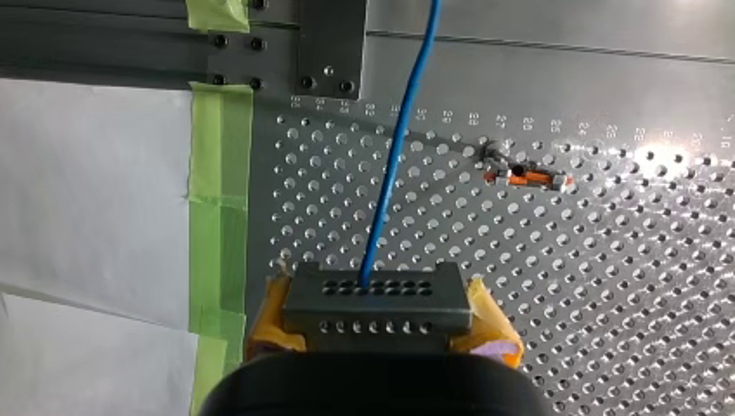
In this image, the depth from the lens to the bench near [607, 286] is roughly 41.0 cm.
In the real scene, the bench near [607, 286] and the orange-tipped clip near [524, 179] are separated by 21.1 cm, point to point.
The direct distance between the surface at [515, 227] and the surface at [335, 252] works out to 14.6 cm.
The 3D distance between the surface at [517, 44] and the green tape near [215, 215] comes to 27.5 cm.
